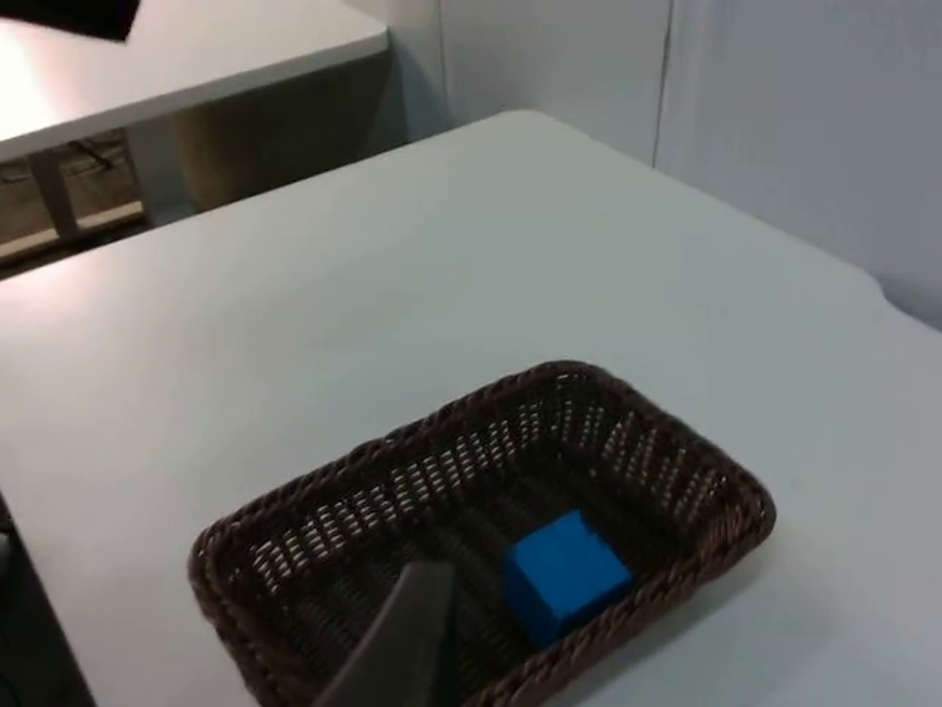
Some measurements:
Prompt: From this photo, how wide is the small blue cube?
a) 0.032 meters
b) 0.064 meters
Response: b

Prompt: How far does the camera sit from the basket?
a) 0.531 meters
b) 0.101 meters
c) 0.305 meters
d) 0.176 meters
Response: a

